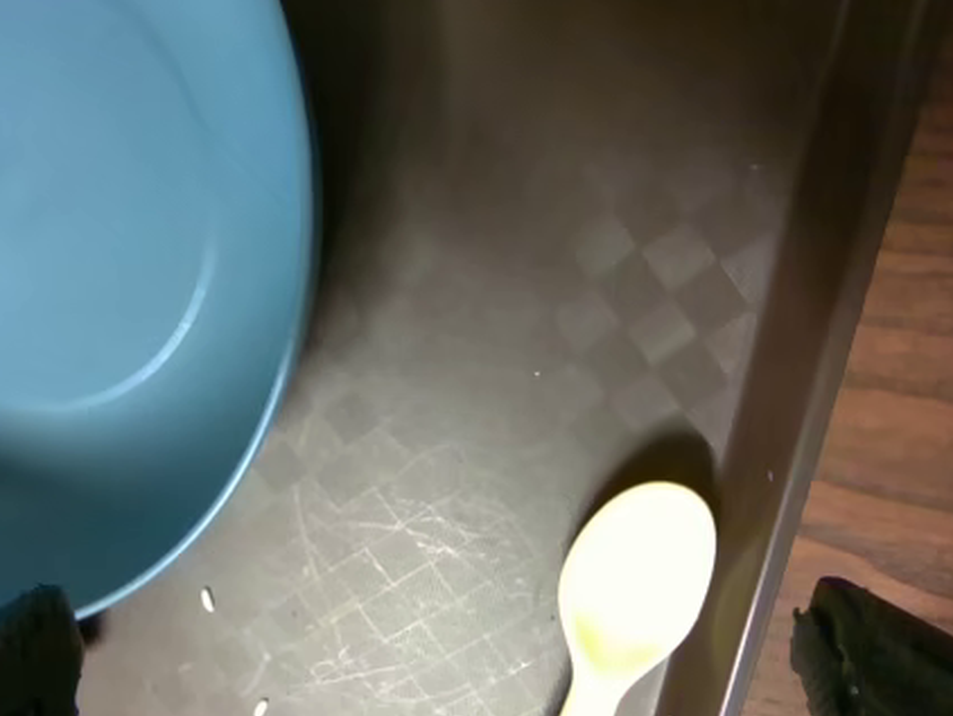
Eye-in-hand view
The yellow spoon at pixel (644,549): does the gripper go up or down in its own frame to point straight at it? down
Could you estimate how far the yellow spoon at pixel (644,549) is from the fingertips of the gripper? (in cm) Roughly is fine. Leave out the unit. 9
